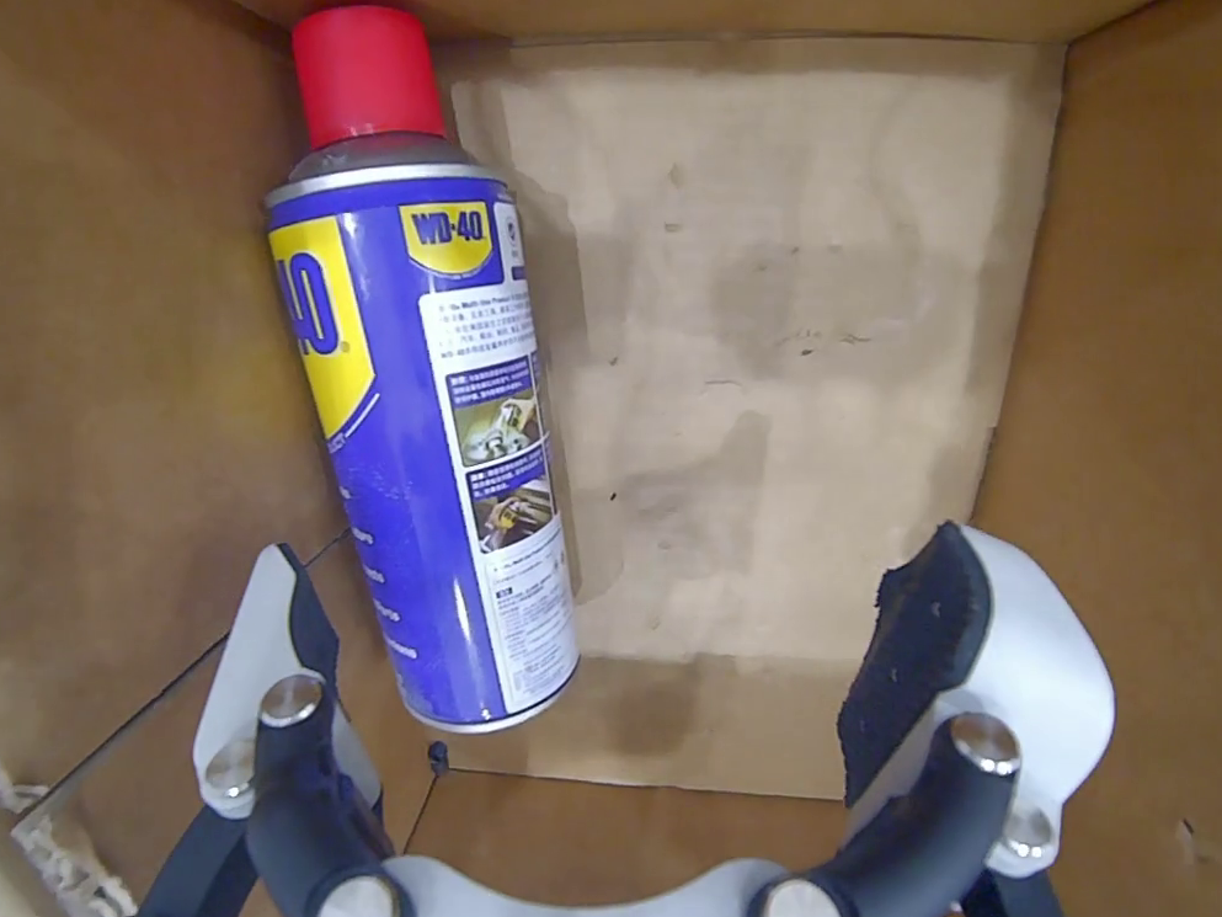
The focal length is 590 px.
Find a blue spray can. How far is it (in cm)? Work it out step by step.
Position in the image: (427, 420)
Edges: (336, 8), (521, 720)
Span in the image = sqrt((521 - 336)^2 + (720 - 8)^2) = 736 px
Physical span: about 18.9 cm
Depth = focal length * physical span / span in the image = 590 * 18.9 / 736 = 15.2 cm
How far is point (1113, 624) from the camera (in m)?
0.140
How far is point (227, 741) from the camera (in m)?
0.083
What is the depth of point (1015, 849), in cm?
6.9
